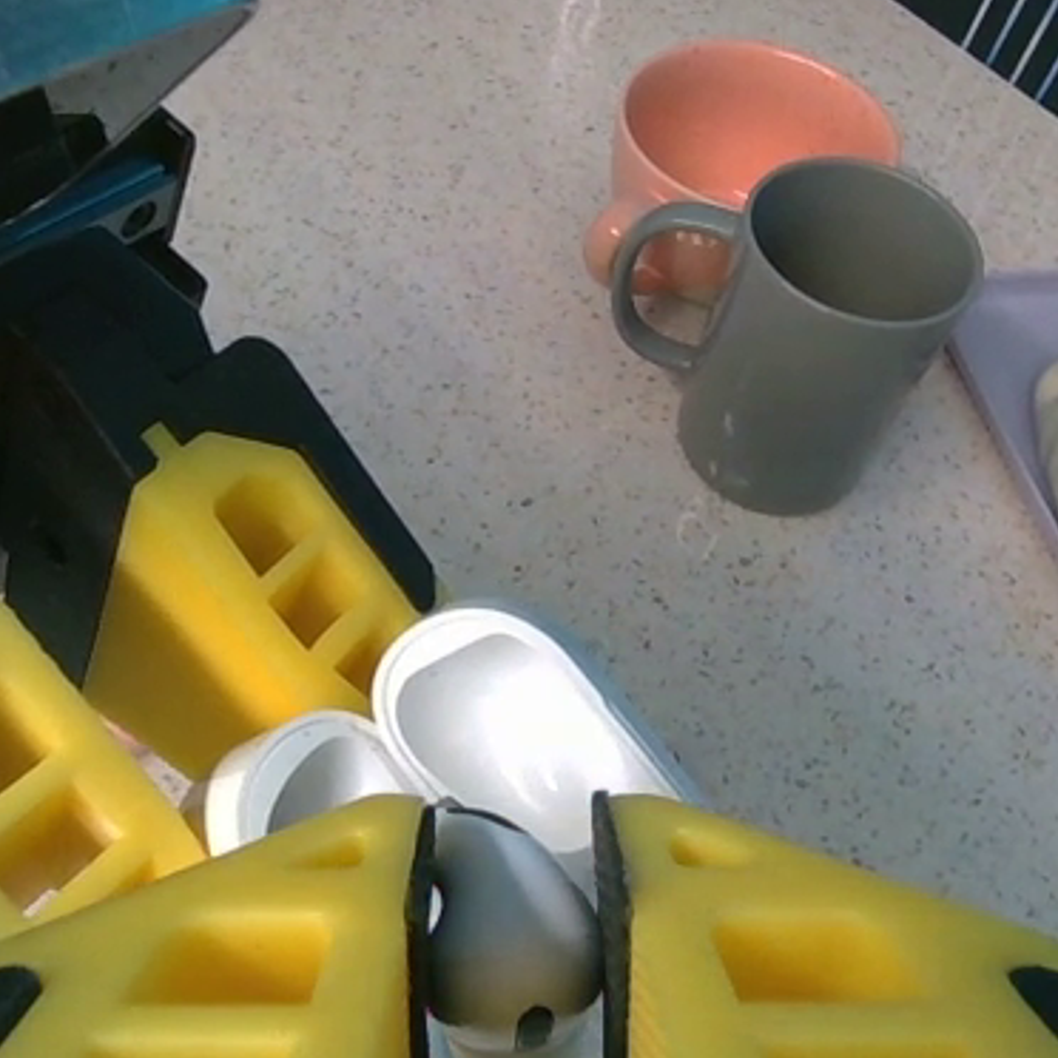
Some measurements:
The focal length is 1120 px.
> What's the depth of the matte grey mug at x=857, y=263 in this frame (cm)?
about 40.2 centimetres
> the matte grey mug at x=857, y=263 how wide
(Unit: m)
about 0.108 metres
